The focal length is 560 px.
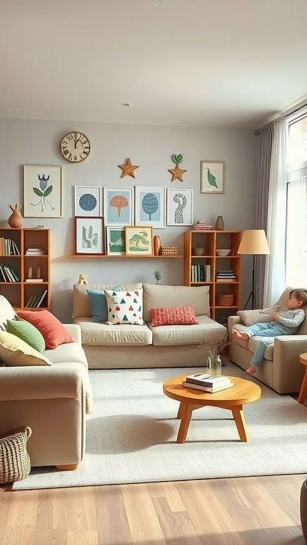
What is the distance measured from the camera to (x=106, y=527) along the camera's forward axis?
263 centimetres

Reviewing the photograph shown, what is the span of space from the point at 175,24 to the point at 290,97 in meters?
2.32

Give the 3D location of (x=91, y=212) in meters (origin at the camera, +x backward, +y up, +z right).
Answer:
(-6.91, 0.74, -0.76)

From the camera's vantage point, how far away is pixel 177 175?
23.2 ft

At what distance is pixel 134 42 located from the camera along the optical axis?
422 centimetres

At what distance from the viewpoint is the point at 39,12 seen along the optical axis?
3675 millimetres

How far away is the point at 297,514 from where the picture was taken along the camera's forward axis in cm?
276

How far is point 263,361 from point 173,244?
2411 millimetres

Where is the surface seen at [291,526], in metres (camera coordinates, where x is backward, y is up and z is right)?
(-2.64, -1.18, 0.64)

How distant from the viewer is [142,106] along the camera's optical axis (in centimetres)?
613

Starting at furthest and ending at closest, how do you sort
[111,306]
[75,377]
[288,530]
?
[111,306], [75,377], [288,530]

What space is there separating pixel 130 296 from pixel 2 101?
2511mm

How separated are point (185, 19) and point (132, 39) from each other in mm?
513

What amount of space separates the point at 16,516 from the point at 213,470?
1.15 m

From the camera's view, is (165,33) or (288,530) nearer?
(288,530)

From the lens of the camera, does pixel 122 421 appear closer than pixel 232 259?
Yes

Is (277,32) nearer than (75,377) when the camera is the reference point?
No

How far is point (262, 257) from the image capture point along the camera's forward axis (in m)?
6.95

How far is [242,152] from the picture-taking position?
7.26 metres

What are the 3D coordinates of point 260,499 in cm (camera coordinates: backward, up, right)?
(-291, -117, 55)

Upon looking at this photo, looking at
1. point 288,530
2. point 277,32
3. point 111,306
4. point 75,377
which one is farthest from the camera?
point 111,306

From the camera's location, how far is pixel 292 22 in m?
3.85

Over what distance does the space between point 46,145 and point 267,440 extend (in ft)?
14.8
